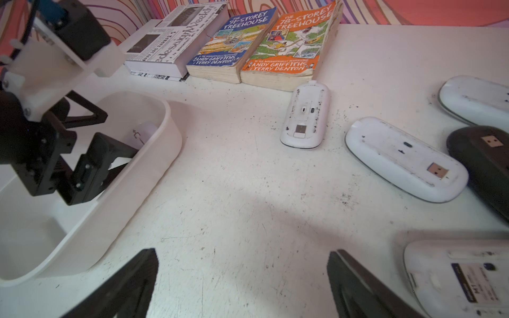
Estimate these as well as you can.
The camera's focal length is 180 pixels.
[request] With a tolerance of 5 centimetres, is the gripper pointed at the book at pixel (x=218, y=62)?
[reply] no
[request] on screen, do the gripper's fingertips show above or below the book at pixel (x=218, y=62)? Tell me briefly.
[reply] In the image, the gripper's fingertips are below the book at pixel (x=218, y=62).
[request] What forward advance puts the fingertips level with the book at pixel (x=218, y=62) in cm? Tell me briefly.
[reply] About 32.6 centimetres along the axis.
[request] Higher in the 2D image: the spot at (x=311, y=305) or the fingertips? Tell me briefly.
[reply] The fingertips are higher in the 2D image.
